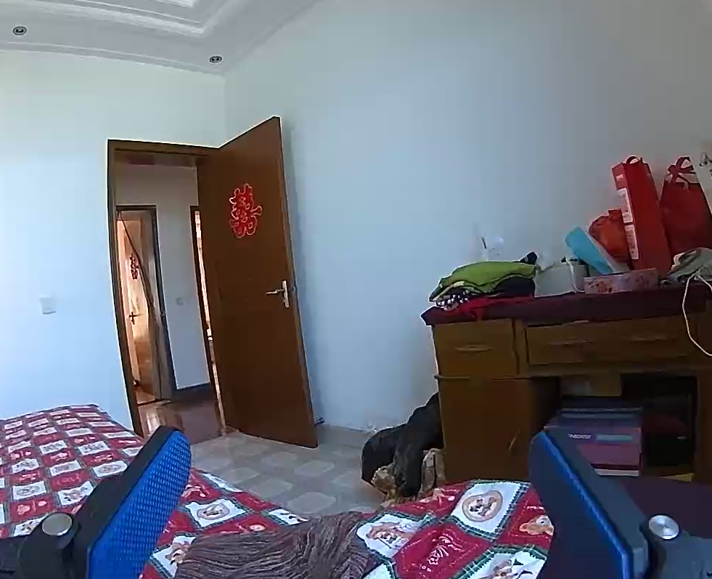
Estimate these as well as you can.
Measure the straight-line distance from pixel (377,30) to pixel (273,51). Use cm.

94.0cm

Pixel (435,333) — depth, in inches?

55.9in

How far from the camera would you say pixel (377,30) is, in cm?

213.4cm

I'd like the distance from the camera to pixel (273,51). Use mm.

2741mm

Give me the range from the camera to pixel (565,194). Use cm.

156.7cm

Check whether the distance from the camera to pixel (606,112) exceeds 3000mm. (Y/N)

N

